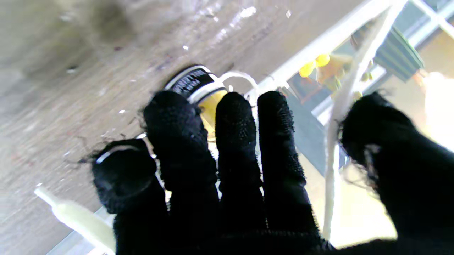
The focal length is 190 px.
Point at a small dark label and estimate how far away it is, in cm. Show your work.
Pixel: (197, 78)
Edge pixels: (185, 75), (195, 90)
Size in pixels = sqrt((195 - 185)^2 + (90 - 75)^2) = 18 px
Actual size ≈ 1.7 cm
Distance from the camera = focal length * actual size / size in pixels = 190 * 1.7 / 18 = 17.9 cm
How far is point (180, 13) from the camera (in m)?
0.111
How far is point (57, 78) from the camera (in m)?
0.090
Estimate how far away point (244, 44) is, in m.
0.214
